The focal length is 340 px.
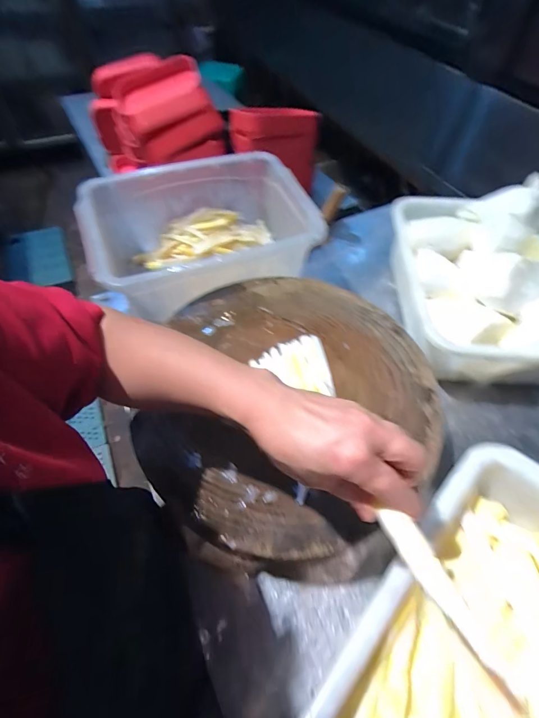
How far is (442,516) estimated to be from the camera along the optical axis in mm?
365

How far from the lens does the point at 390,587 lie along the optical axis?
0.330 metres

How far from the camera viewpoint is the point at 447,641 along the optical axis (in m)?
0.348

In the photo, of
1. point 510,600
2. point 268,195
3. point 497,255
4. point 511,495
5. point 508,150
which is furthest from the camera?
point 508,150

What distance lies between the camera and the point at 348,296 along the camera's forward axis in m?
0.553

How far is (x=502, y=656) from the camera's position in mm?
324

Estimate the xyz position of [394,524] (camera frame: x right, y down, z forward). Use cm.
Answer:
(8.7, 11.6, 23.9)

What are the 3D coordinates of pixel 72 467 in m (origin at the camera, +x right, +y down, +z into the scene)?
(-0.130, 0.072, 0.226)

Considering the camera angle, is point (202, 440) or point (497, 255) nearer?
point (202, 440)

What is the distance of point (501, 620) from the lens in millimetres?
338

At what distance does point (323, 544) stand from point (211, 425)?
182 millimetres

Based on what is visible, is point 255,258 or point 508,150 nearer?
point 255,258

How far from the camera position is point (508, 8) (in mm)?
956

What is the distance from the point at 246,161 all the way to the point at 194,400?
573 millimetres

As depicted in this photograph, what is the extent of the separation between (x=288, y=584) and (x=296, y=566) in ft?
0.072

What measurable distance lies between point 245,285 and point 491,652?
0.534 metres

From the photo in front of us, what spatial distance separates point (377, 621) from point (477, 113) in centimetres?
174.9

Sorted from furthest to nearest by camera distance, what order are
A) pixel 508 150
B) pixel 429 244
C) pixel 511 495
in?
pixel 508 150 > pixel 429 244 > pixel 511 495

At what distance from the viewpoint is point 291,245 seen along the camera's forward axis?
0.555 meters

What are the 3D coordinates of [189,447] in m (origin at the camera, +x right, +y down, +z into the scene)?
(-0.094, 0.105, 0.405)

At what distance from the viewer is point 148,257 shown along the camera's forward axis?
70.0 cm

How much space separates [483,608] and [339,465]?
0.281 metres

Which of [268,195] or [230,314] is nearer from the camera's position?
[230,314]
